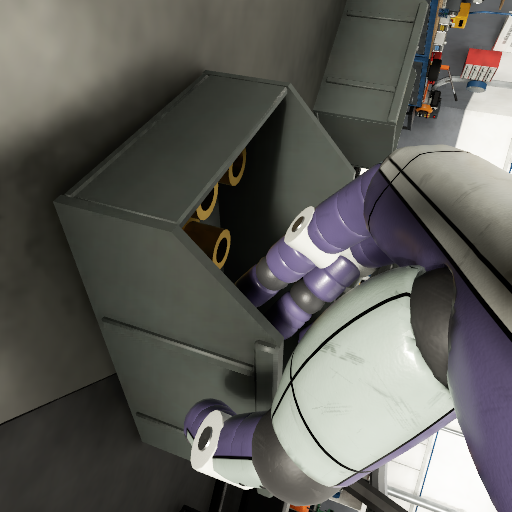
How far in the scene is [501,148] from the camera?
329.34 inches

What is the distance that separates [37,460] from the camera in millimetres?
183

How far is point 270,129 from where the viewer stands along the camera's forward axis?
0.238m

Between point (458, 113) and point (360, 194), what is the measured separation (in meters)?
9.500

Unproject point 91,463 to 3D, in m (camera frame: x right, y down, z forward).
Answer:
(-0.077, 0.097, 0.224)

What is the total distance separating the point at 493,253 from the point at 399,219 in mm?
32

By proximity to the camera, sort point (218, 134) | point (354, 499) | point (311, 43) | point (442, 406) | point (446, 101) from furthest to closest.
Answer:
1. point (354, 499)
2. point (446, 101)
3. point (311, 43)
4. point (218, 134)
5. point (442, 406)

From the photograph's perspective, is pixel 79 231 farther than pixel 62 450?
No

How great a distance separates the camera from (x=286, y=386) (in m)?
0.097

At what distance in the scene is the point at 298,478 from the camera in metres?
0.097

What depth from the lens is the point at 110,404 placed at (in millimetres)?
227

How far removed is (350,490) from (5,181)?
0.497 metres

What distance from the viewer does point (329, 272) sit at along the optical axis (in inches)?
6.95

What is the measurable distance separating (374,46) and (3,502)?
46.5cm

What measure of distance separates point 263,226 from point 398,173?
0.172 m

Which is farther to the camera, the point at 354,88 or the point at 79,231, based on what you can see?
the point at 354,88

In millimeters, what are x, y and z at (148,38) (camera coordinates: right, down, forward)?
(-41, -84, 184)

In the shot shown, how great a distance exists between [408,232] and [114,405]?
0.183 m

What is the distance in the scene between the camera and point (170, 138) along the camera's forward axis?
7.32 inches

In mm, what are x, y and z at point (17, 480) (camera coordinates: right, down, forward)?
(-87, 82, 175)

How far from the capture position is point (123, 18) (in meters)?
0.167

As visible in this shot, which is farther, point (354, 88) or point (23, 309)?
point (354, 88)

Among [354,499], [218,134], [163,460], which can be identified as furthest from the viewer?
[354,499]
